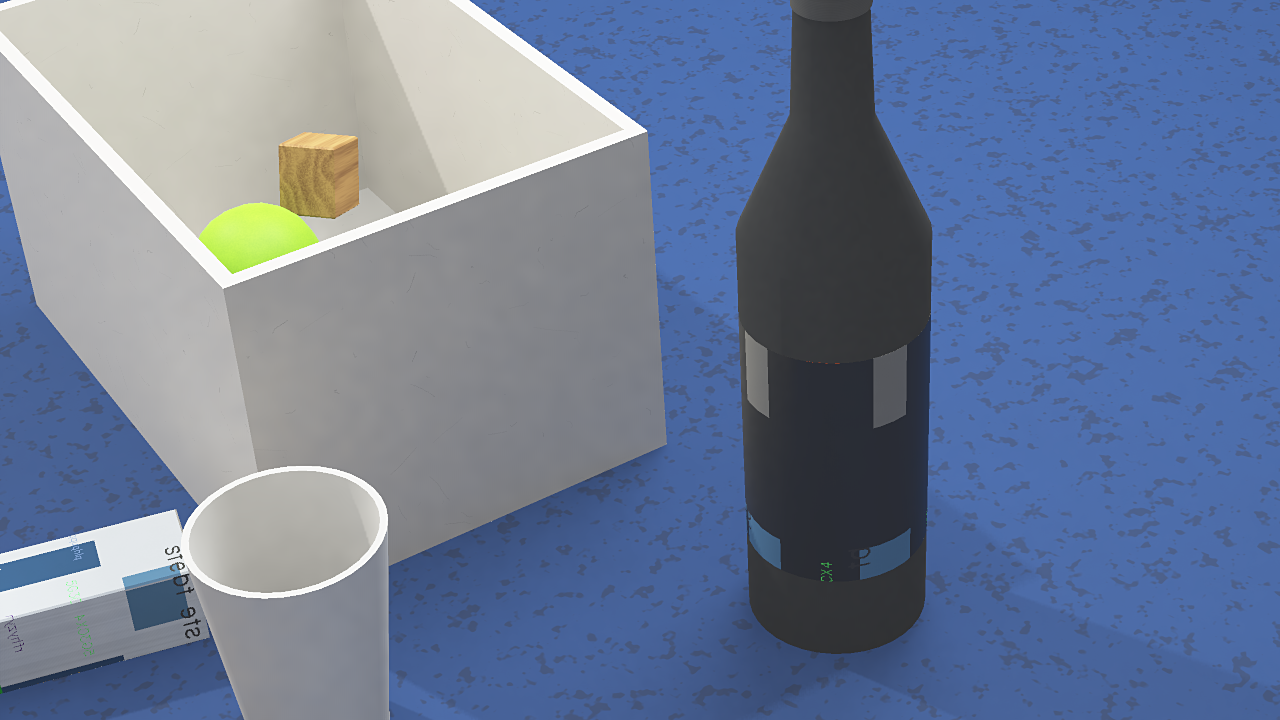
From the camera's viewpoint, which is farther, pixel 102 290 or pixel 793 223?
pixel 102 290

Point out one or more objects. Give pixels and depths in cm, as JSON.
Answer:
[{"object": "cup", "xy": [308, 628], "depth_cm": 89.2}]

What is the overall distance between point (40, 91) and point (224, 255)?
0.365 feet

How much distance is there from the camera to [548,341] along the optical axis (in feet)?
3.427

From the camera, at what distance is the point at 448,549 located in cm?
106.3

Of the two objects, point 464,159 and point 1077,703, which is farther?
point 464,159

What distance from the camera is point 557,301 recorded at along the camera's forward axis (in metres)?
1.036

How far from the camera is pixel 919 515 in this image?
974 millimetres

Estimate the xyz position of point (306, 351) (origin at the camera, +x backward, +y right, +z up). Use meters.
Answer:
(-0.973, -0.137, 0.003)

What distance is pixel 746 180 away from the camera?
1.308 metres

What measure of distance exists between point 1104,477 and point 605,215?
0.852 ft

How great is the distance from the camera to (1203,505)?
105.9 centimetres

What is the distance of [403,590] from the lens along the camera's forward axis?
41.01 inches

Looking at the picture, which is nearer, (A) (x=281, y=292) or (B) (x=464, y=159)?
(A) (x=281, y=292)

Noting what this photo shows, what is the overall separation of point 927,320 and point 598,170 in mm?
171

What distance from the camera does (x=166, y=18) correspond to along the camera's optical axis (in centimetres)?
119.9

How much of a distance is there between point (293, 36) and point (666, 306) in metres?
0.245

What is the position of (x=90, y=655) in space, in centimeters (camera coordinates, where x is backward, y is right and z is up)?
(-100.6, -23.3, -12.5)
